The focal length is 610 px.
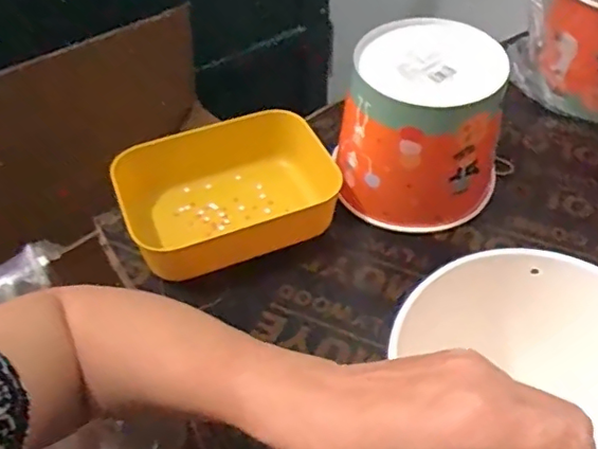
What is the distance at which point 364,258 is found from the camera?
1.785 ft

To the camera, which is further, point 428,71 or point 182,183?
point 182,183

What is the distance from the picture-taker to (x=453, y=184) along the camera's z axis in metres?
0.55

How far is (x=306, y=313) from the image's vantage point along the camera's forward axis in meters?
0.52

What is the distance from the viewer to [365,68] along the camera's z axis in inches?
20.93

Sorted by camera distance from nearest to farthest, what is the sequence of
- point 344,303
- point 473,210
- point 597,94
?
point 344,303 → point 473,210 → point 597,94

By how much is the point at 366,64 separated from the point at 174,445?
509 mm

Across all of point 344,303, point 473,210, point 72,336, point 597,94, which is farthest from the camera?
point 597,94

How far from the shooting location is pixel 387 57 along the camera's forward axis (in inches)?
21.50

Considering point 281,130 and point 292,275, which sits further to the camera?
point 281,130

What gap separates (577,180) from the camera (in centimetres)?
62.2

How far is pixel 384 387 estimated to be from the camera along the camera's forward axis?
256 mm

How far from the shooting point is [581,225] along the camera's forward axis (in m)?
0.58

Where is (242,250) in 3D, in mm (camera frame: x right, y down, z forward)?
(-50, 23, 534)

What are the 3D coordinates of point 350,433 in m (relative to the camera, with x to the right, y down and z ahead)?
(0.021, 0.086, 0.250)

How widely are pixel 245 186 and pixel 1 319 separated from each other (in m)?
0.31

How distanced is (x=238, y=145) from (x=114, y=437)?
394 millimetres

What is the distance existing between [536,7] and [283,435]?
594 millimetres

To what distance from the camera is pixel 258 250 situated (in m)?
0.54

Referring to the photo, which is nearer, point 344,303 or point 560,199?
point 344,303

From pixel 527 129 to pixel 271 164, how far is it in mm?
291

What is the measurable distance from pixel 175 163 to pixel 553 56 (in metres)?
0.43

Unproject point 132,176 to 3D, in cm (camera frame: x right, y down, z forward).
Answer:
(-16.3, -4.7, 58.9)
